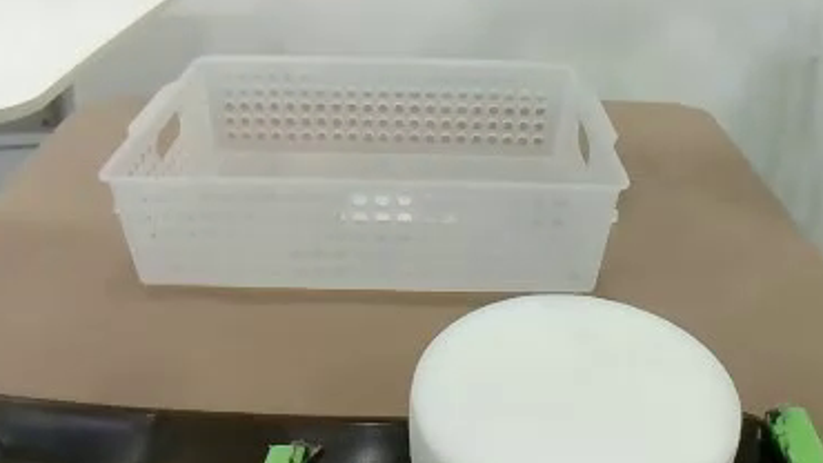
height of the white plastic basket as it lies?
I'd say 7.5 centimeters.

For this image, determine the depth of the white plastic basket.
Roughly 56.2 centimeters from the viewpoint.

